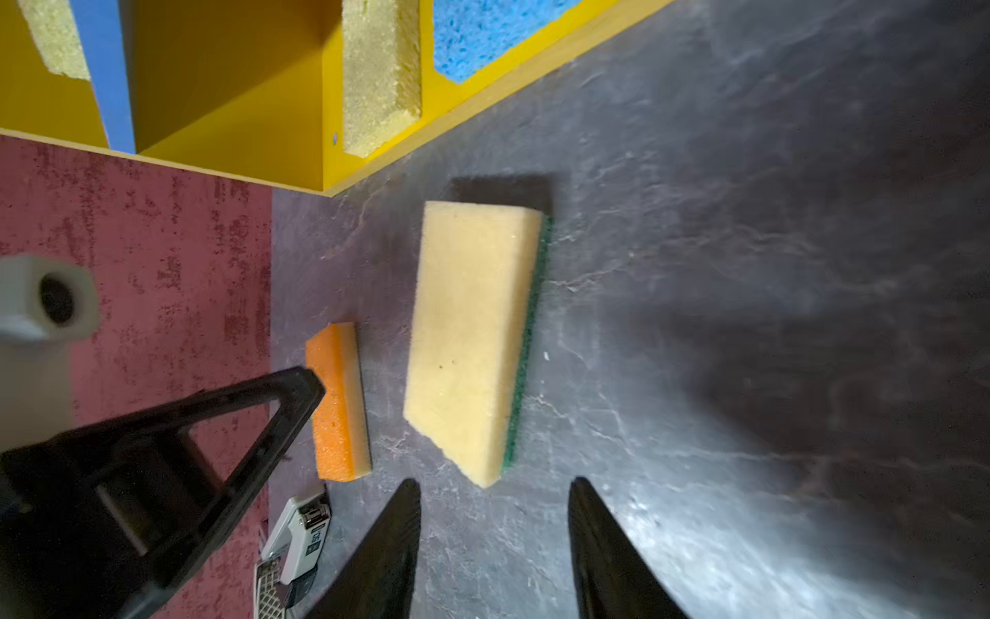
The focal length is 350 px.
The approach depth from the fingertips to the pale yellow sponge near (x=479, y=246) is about 8.6 cm.
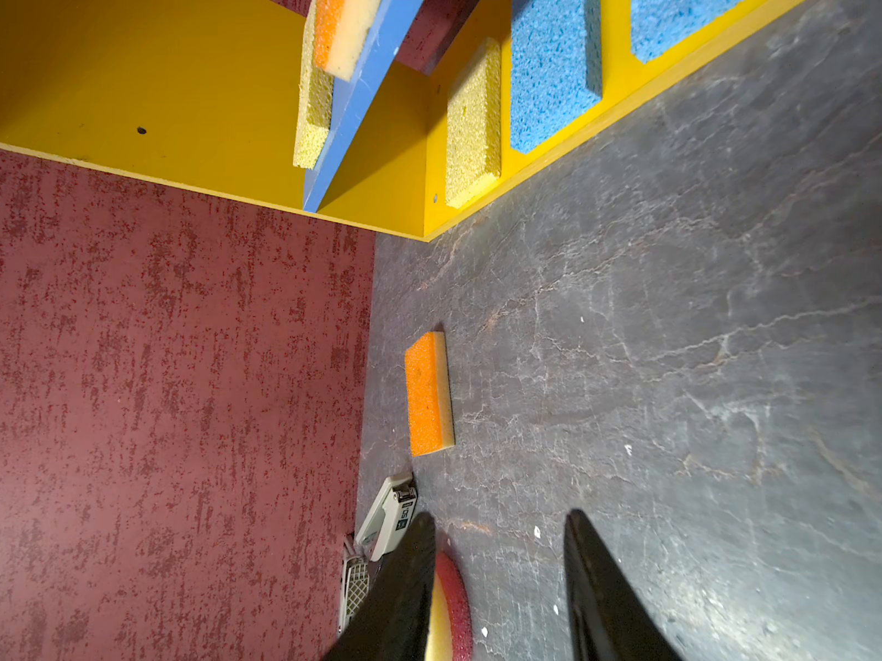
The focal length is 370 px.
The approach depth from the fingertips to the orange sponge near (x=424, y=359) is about 28.5 cm.
